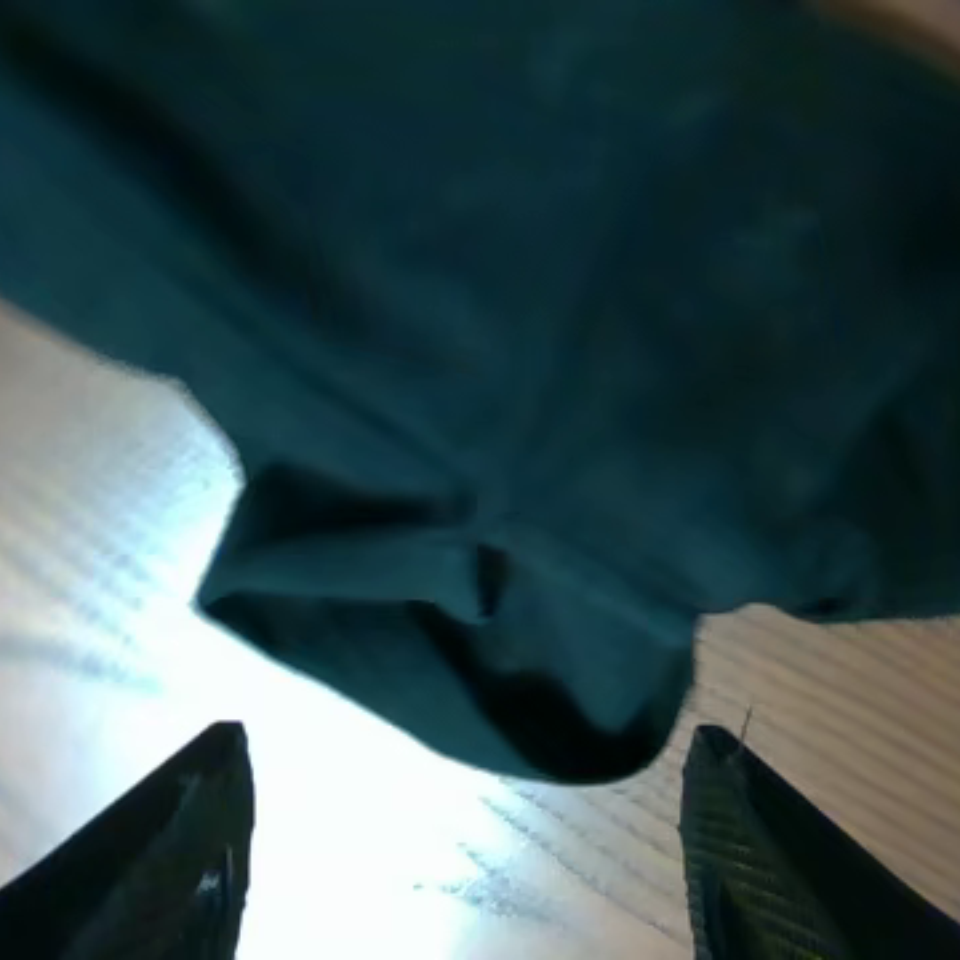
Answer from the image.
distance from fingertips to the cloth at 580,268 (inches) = 5
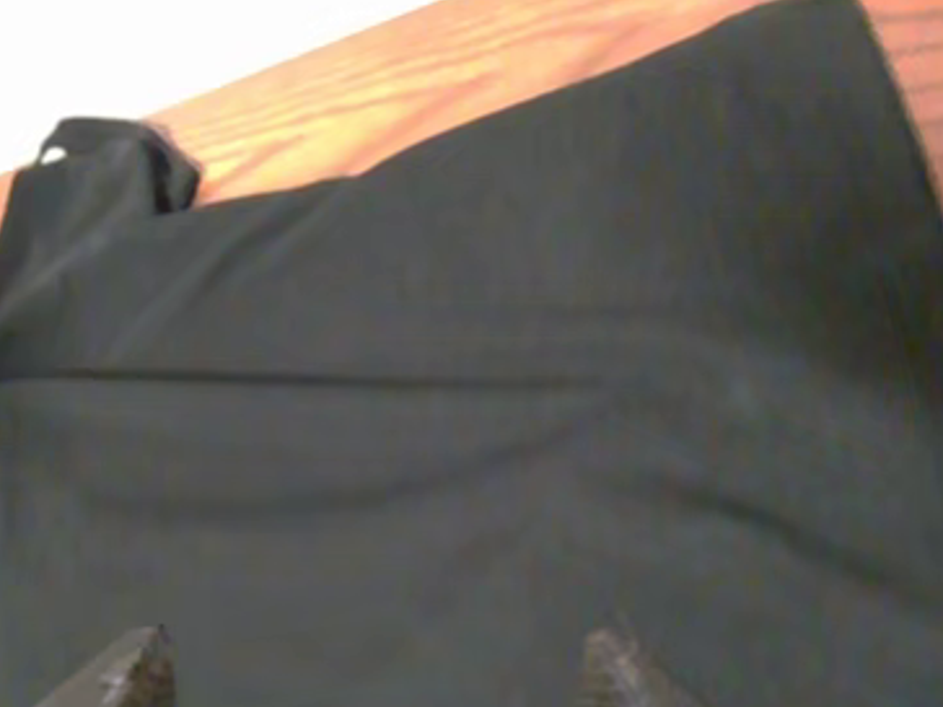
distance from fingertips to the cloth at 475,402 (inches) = 10
